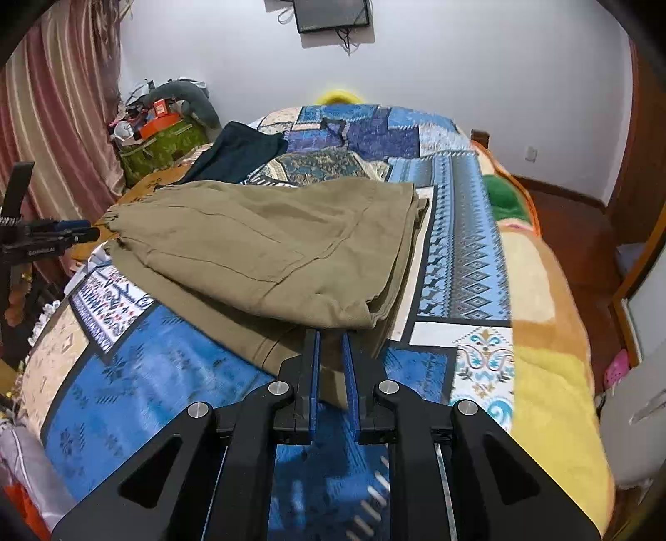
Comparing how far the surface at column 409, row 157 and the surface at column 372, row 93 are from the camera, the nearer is the surface at column 409, row 157.
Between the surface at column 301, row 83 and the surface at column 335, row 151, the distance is 1208 mm.
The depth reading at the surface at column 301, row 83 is 1241 mm.
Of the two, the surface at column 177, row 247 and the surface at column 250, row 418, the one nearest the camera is the surface at column 250, row 418.
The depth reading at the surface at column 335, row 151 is 472 mm.
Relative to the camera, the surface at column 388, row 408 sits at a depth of 70 mm.
